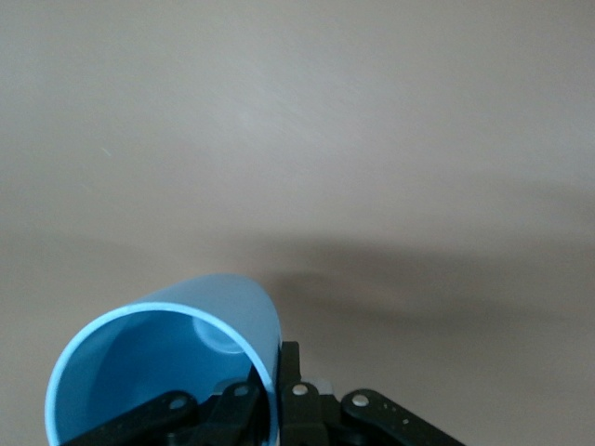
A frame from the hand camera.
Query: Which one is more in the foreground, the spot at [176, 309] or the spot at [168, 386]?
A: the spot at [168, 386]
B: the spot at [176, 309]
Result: B: the spot at [176, 309]
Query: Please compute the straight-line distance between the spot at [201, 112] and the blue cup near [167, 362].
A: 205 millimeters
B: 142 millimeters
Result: A: 205 millimeters
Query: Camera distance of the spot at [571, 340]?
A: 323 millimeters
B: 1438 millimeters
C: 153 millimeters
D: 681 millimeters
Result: A: 323 millimeters
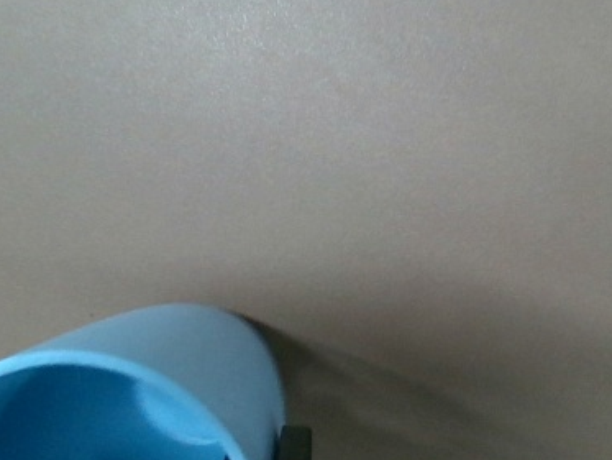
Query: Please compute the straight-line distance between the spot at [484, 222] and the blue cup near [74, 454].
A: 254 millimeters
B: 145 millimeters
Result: B: 145 millimeters
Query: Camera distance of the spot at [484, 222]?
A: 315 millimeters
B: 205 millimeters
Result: B: 205 millimeters
